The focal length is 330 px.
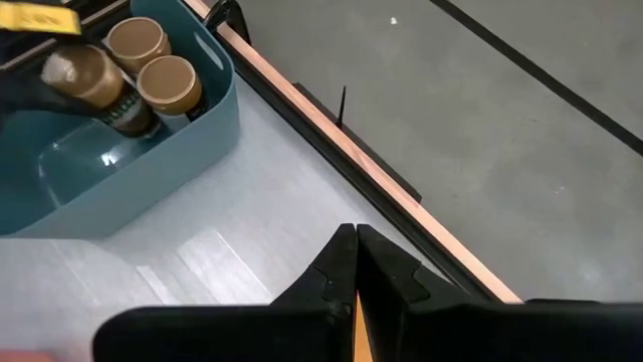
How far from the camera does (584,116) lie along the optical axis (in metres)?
1.457

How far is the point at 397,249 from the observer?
0.274ft

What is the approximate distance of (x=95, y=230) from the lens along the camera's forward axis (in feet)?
1.135

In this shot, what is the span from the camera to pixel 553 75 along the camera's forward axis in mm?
1526

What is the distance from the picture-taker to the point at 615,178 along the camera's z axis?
136.0cm

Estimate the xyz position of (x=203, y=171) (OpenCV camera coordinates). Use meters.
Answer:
(-0.157, -0.014, 0.407)

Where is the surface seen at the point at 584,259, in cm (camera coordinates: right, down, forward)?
(98.4, 29.8, 123.9)

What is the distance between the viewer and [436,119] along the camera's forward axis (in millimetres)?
1414

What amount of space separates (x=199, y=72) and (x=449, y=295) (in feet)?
1.476

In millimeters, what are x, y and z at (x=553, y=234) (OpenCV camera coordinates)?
(882, 206, 1267)

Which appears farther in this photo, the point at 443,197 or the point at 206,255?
the point at 443,197

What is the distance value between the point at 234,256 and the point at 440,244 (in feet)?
0.803

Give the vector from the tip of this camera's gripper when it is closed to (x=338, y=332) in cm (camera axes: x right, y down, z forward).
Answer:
(-0.9, -0.2, -7.2)

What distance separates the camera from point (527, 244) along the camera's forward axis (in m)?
1.250

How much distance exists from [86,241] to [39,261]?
2.10 inches

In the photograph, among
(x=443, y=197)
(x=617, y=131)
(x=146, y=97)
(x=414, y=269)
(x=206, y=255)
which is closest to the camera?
(x=414, y=269)

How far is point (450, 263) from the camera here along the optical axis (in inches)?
15.12

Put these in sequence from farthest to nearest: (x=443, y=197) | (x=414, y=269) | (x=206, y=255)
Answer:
(x=443, y=197)
(x=206, y=255)
(x=414, y=269)

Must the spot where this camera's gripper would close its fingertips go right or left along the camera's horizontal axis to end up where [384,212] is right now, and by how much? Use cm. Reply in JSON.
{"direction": "right", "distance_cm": 5.9}

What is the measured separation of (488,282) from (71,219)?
17.20 inches

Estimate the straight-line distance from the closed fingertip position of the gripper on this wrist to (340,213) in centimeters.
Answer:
29.8

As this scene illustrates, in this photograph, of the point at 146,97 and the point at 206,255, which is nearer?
the point at 146,97

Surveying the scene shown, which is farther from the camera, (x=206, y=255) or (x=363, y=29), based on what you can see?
(x=363, y=29)

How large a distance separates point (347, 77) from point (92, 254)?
1277 millimetres

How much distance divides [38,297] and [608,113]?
1.998m

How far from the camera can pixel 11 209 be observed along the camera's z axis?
327mm

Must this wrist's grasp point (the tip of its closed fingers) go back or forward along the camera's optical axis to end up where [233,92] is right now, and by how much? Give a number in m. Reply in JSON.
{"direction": "forward", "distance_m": 0.212}
